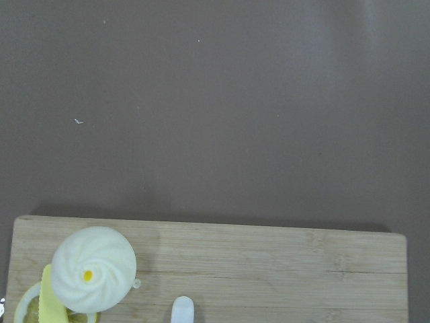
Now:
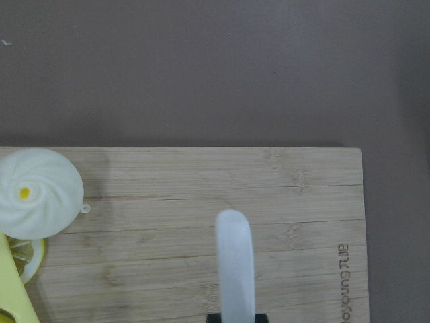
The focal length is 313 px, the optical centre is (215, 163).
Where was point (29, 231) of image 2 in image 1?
[88, 308]
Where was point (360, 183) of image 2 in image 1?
[404, 272]
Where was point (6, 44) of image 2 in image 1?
[78, 122]
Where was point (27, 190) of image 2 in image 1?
[90, 272]
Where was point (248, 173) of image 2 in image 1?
[290, 256]
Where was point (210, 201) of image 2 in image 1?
[251, 281]
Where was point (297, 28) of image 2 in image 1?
[345, 110]
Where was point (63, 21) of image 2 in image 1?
[128, 103]
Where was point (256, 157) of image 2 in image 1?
[298, 240]
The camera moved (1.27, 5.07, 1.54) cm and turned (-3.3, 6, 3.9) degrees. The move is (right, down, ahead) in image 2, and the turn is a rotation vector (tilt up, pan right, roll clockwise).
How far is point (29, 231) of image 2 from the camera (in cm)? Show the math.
In image 1: (88, 308)
Lens distortion: small
Without the rotation = (88, 308) rotated by (3.3, -6, -3.9) degrees = (62, 302)
Disparity in y = 302 - 231 = 71 px
Pixels from centre = 302 - 163 = 139 px
Depth = (focal length * move down - pixels from centre * move ahead) / disparity = (313 * 5.07 - 139 * 1.54) / 71 = (1586.91 - 214.06) / 71 = 1372.85 / 71 = 19.3 cm
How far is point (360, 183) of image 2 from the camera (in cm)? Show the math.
In image 1: (404, 272)
Lens distortion: small
Without the rotation = (404, 272) rotated by (3.3, -6, -3.9) degrees = (365, 236)
Disparity in y = 236 - 183 = 53 px
Pixels from centre = 236 - 163 = 73 px
Depth = (focal length * move down - pixels from centre * move ahead) / disparity = (313 * 5.07 - 73 * 1.54) / 53 = (1586.91 - 112.42) / 53 = 1474.49 / 53 = 27.8 cm
